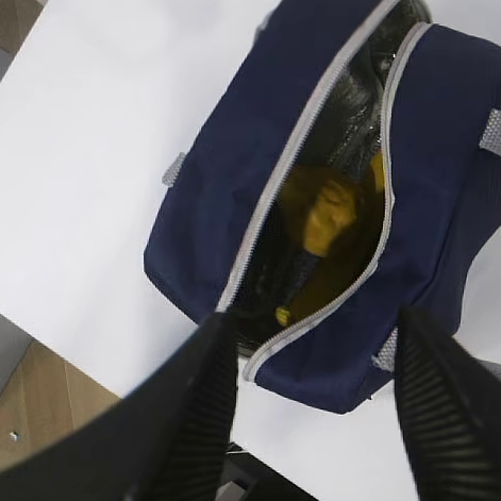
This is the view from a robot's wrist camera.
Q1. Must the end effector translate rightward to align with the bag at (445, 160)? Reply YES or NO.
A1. YES

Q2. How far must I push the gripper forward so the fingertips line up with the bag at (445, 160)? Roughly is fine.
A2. Still 13 cm.

